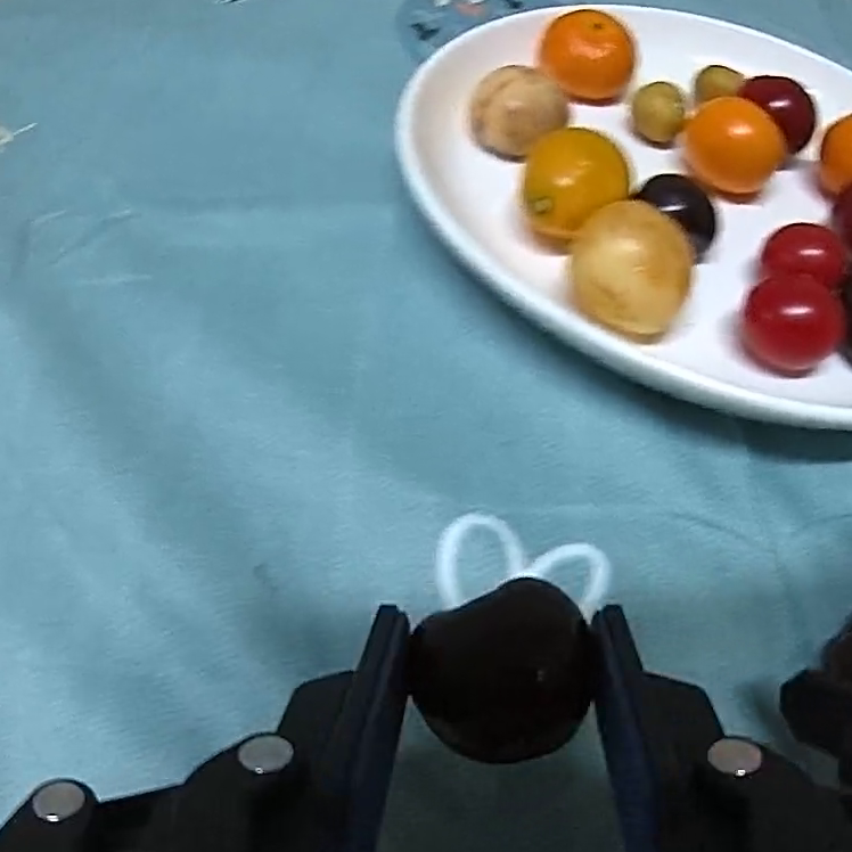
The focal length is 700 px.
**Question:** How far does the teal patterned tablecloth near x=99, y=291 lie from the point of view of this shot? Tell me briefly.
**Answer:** Around 8 inches.

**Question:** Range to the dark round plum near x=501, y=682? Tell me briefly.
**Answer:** 4 inches, roughly.

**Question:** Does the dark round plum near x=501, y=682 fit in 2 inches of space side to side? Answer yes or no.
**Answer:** yes

